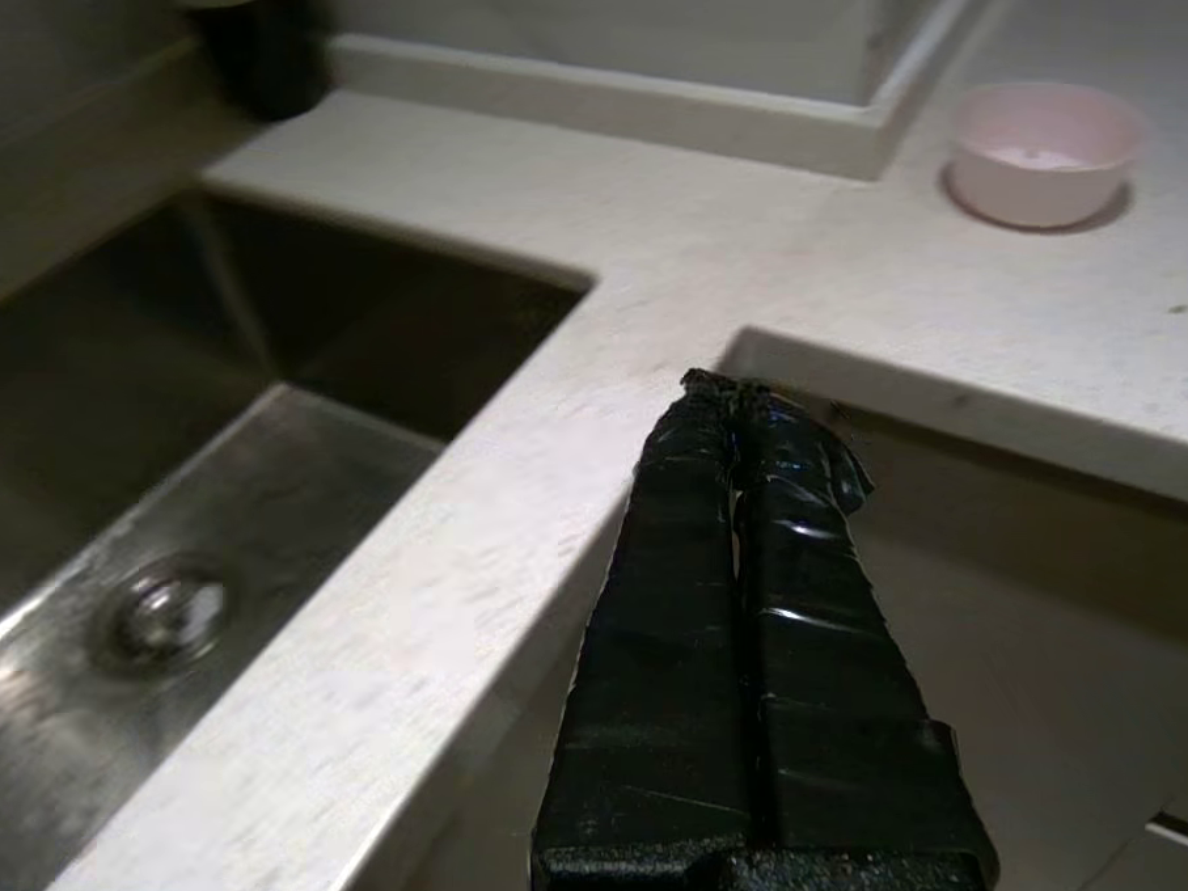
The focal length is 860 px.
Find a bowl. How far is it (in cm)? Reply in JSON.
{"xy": [1052, 135], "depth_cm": 57.0}
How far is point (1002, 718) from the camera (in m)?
0.664
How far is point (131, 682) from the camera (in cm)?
60.6
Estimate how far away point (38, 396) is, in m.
0.628
